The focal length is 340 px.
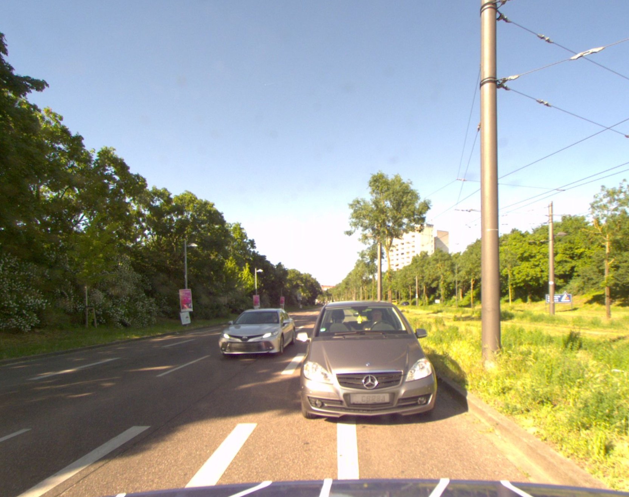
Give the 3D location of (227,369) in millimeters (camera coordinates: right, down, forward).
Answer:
(-2287, 3191, 8769)

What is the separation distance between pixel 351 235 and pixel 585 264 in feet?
127

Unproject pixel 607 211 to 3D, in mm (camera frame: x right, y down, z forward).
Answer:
(16591, -2039, 19370)

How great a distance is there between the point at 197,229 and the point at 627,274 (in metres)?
39.0

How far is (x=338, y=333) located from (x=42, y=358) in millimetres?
11546

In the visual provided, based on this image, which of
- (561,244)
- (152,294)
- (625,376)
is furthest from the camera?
(561,244)

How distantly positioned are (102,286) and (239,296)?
25.4m

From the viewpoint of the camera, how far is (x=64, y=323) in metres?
17.7

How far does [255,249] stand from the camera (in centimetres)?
5850

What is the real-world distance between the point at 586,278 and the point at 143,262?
42725 mm

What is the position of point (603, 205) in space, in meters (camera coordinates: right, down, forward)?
(17.03, -2.48, 20.27)

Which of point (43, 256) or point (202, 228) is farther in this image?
point (202, 228)

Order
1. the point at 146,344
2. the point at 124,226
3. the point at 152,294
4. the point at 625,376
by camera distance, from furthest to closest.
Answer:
1. the point at 152,294
2. the point at 124,226
3. the point at 146,344
4. the point at 625,376

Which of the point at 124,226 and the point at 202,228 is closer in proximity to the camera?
the point at 124,226

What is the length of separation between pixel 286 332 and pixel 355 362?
7.49 meters

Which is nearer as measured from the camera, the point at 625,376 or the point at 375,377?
the point at 375,377

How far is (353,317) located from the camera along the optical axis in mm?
5396

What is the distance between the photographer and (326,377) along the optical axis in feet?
13.3

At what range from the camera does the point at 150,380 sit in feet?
25.7

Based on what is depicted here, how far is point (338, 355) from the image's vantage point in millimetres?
4393

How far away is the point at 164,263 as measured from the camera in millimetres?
28732

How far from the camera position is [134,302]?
25305mm

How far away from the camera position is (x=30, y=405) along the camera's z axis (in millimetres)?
6089
